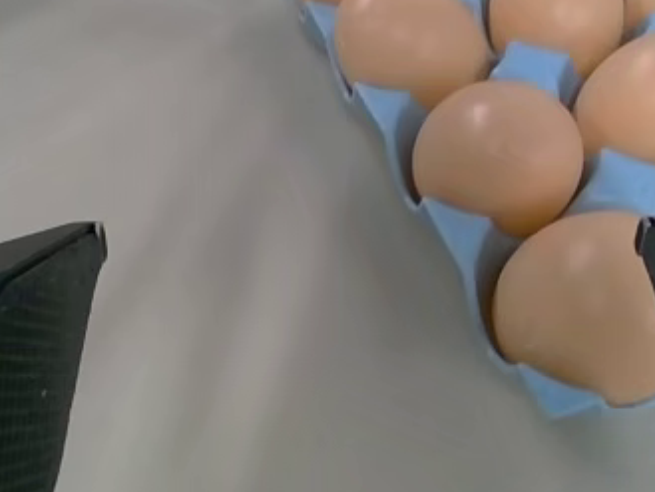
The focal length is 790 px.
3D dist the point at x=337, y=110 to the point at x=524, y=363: 12.9 centimeters
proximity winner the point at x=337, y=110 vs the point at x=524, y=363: The point at x=524, y=363
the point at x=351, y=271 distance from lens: 21.5 centimeters
